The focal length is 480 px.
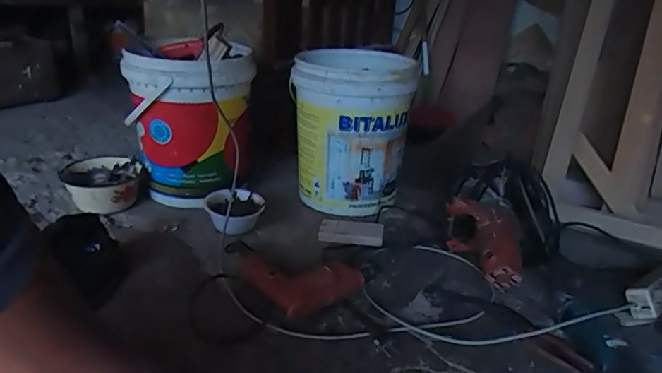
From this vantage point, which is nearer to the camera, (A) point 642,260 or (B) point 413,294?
(B) point 413,294

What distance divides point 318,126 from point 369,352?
1.708ft

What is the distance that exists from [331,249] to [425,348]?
0.329 metres

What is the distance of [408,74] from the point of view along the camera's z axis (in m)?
1.051

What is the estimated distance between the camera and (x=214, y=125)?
109.6cm

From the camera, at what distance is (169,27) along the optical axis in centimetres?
148.1

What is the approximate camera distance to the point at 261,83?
1396 millimetres

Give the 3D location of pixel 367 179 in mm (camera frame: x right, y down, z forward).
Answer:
(87, -16, 1145)

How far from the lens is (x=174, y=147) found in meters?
1.103

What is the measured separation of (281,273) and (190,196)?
1.329 ft

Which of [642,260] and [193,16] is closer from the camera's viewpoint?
[642,260]

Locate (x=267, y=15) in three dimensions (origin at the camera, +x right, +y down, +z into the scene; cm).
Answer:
(-17.1, -46.3, 129.2)

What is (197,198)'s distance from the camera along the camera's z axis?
118.6cm

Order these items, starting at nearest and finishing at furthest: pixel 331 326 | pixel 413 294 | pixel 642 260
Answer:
pixel 331 326
pixel 413 294
pixel 642 260

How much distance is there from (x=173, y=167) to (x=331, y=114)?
0.393 m

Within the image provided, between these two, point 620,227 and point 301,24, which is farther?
point 301,24

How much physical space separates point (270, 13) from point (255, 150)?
0.375 m

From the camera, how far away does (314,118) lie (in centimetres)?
109.5

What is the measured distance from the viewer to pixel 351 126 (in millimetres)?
1070

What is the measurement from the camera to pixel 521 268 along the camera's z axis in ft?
3.269

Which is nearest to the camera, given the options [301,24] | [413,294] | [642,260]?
[413,294]

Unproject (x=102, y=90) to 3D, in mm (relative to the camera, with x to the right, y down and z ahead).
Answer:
(-988, -414, 2066)

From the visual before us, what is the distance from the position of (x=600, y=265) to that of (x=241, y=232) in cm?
83.3
